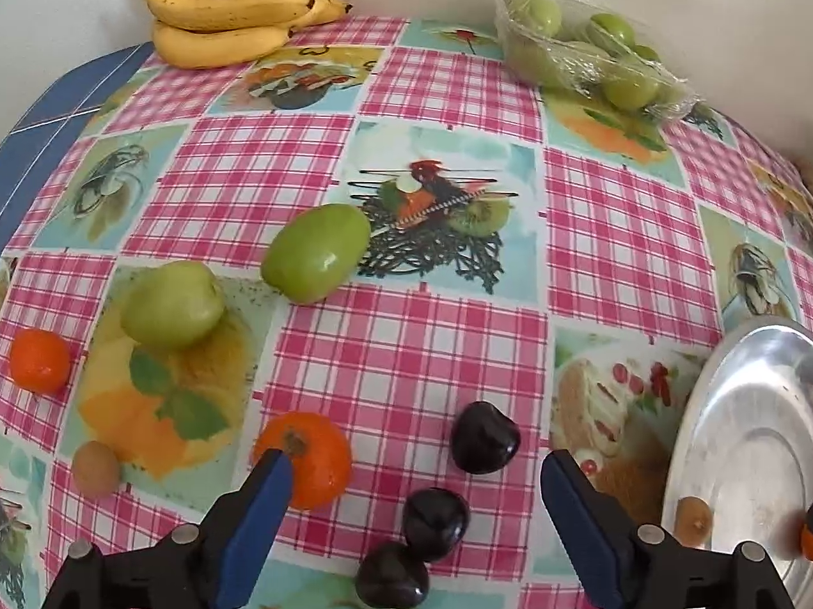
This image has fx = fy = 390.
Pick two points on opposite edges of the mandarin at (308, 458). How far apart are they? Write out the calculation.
Real size ≈ 3.7 cm
Edges: (272, 417), (340, 495)
Size in the image = √((340 - 272)² + (495 - 417)²) = 103 px
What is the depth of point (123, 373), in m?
0.16
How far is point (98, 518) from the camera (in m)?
0.14
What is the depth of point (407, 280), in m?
0.19
